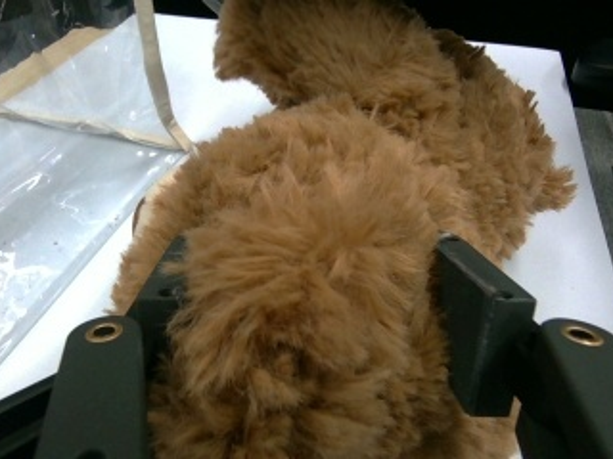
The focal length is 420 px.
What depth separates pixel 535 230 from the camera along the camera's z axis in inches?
10.71

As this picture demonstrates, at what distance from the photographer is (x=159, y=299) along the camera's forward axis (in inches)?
2.89

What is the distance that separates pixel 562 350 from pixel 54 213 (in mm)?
301

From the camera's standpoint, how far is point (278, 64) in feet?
0.59

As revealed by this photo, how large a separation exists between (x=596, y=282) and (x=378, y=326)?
8.82 inches

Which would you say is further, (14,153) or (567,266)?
(14,153)

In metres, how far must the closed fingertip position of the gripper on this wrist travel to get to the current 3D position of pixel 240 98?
0.30

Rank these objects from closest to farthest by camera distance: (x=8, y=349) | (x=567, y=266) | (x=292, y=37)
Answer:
1. (x=292, y=37)
2. (x=8, y=349)
3. (x=567, y=266)

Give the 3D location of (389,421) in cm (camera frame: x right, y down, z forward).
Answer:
(1.5, 3.5, 7.7)

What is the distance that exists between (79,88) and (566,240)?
360 mm

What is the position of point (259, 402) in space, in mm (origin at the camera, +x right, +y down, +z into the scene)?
(-8, 30, 72)

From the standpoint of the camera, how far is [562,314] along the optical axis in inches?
9.07

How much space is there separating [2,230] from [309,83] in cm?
23.2

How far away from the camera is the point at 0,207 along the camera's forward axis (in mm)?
278

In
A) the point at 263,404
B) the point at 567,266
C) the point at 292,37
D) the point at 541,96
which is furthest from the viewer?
the point at 541,96

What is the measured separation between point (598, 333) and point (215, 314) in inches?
2.49

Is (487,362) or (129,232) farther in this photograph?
(129,232)

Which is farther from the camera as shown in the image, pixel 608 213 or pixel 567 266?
pixel 608 213

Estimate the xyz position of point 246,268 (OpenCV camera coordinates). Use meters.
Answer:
(-0.012, 0.007, 0.079)

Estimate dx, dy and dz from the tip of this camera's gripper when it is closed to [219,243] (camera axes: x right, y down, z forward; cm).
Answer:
(-1.9, -0.5, -3.0)

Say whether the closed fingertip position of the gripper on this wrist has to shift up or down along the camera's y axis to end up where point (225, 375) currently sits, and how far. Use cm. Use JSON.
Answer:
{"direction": "down", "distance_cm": 1.8}

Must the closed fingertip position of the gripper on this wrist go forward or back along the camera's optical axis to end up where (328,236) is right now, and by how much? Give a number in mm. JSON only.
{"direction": "back", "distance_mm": 29}

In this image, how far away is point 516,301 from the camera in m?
0.07

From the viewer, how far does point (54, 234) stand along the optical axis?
0.859 feet

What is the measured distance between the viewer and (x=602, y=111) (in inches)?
60.73

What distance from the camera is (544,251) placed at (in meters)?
0.26
